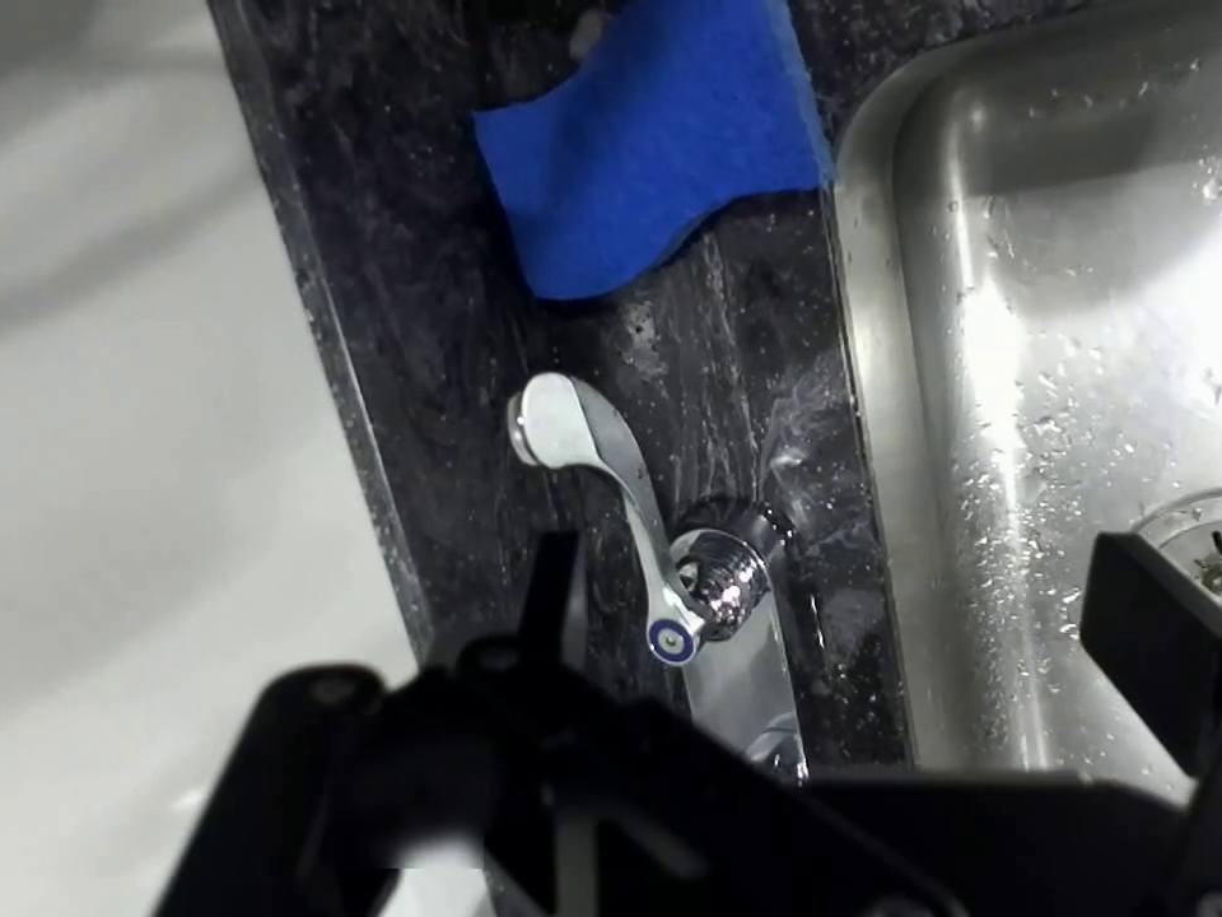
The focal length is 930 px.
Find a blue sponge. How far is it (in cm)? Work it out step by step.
Location: (651, 153)
Edges: (501, 207), (800, 56)
Span in the image = sqrt((800 - 501)^2 + (207 - 56)^2) = 335 px
Physical span: about 11.2 cm
Depth = focal length * physical span / span in the image = 930 * 11.2 / 335 = 31.1 cm
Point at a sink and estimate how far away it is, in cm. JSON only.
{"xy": [878, 381], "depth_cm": 35.5}
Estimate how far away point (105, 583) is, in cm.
22.6
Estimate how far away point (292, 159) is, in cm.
26.4
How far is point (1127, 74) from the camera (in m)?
0.368
